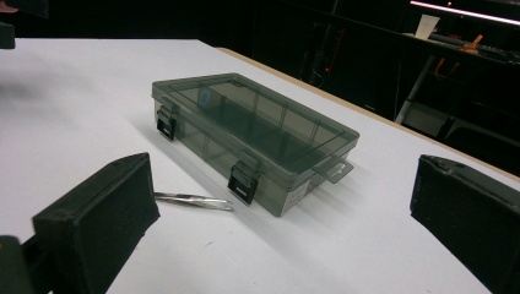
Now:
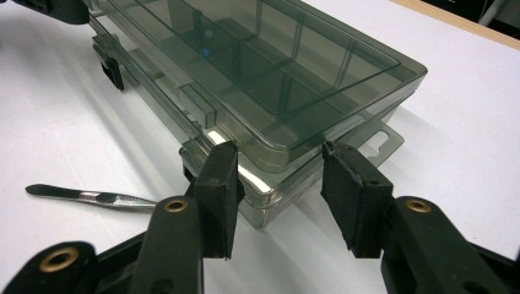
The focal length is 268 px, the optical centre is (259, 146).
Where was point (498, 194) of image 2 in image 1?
[407, 204]
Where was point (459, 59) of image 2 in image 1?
[378, 136]
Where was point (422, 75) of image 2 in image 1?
[357, 137]
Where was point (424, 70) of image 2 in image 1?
[358, 134]
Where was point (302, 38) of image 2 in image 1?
[286, 116]
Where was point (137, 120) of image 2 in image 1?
[187, 158]
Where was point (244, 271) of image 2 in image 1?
[274, 237]
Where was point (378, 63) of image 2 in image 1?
[334, 131]
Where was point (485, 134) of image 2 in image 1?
[397, 175]
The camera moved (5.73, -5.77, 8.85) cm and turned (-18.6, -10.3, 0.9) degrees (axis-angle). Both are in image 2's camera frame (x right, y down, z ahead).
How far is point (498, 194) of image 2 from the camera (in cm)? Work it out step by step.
In image 1: (407, 204)
Lens distortion: small
Without the rotation = (407, 204) rotated by (18.6, 10.3, -0.9) degrees = (475, 114)
Shift in y = 114 - 194 = -80 px
Pixels from centre = 114 - 146 = -32 px
Depth = (focal length * move down - pixels from centre * move ahead) / shift = (268 * (-5.77) - (-32) * 8.85) / (-80) = (-1546.36 - (-283.2)) / (-80) = -1263.16 / (-80) = 15.8 cm
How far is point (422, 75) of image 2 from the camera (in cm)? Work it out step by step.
In image 1: (357, 137)
Lens distortion: small
Without the rotation = (357, 137) rotated by (18.6, 10.3, -0.9) degrees = (425, 38)
Shift in y = 38 - 75 = -37 px
Pixels from centre = 38 - 146 = -108 px
Depth = (focal length * move down - pixels from centre * move ahead) / shift = (268 * (-5.77) - (-108) * 8.85) / (-37) = (-1546.36 - (-955.8)) / (-37) = -590.56 / (-37) = 16.0 cm
